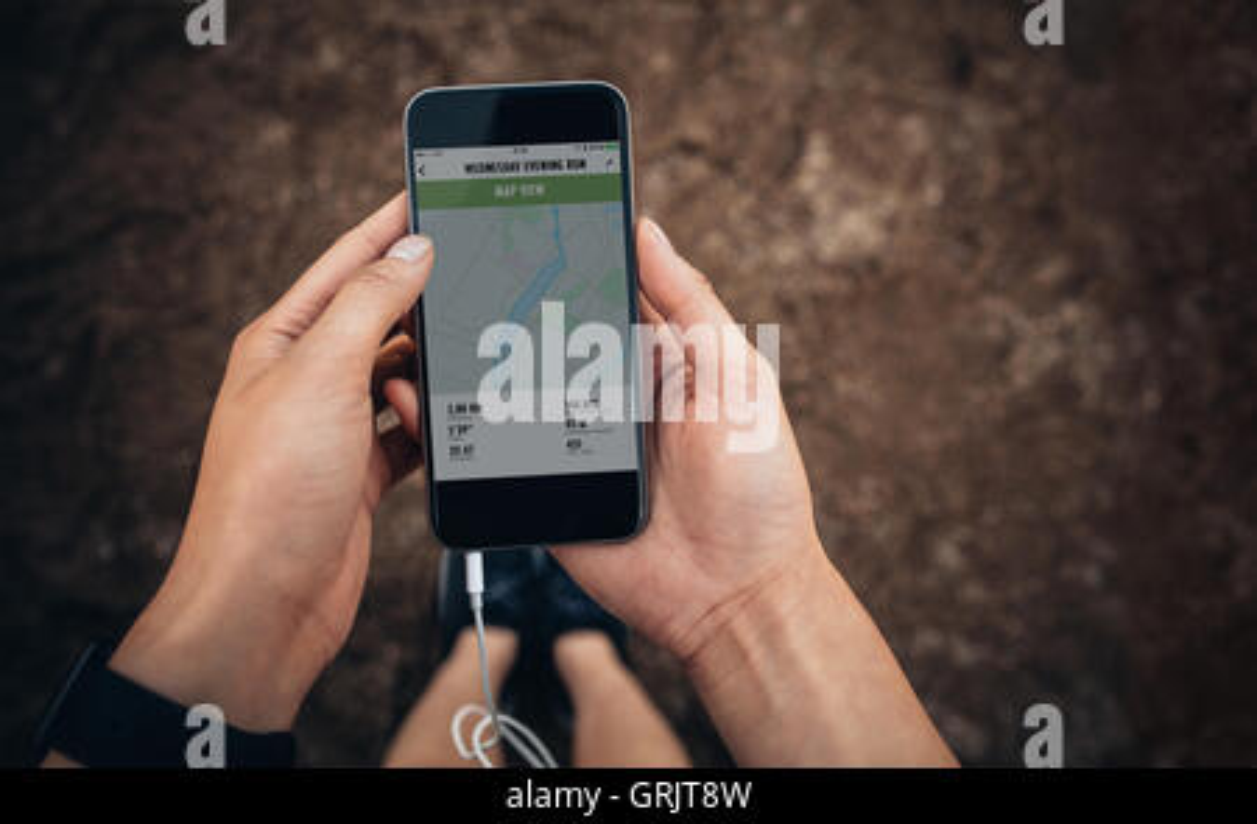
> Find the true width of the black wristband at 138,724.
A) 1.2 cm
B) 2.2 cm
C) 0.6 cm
B
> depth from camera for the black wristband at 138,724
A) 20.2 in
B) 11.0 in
B
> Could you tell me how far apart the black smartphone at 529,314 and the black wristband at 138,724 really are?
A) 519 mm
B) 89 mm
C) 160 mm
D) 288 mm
C
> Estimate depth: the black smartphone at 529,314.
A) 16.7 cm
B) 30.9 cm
B
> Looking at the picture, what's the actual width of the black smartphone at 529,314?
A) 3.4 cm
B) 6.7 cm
B
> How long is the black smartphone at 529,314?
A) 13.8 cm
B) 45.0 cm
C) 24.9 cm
A
